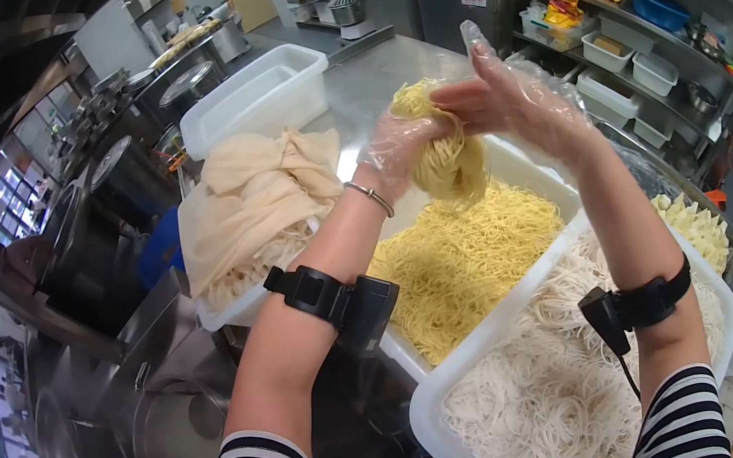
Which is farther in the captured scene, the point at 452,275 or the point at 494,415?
the point at 452,275

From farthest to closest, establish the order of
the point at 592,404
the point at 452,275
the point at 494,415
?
the point at 452,275 > the point at 494,415 > the point at 592,404

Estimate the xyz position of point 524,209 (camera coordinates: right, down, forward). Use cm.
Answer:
(29.8, -3.9, 52.5)

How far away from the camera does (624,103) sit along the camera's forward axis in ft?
3.778

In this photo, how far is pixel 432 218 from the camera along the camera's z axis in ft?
2.048

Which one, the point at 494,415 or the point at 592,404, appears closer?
the point at 592,404

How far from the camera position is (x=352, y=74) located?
111.9 centimetres

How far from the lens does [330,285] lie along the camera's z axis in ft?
0.824

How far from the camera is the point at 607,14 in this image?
0.996m

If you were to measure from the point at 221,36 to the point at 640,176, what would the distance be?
17.850ft

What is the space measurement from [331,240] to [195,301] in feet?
1.575

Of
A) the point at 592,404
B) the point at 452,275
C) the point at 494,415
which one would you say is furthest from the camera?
the point at 452,275

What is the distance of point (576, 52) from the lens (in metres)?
1.272

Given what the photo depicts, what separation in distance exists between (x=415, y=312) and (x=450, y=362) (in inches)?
5.84

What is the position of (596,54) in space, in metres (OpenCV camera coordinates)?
(1.194, -0.973, 1.087)

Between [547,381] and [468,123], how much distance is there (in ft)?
1.262

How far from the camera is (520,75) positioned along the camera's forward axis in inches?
7.11

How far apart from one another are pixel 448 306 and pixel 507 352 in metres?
0.131

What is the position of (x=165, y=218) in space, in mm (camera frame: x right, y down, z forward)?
(-1492, -87, 1892)

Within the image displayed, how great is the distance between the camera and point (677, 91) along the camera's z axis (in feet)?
3.003

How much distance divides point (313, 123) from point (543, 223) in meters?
0.815

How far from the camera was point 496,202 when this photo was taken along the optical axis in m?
0.559
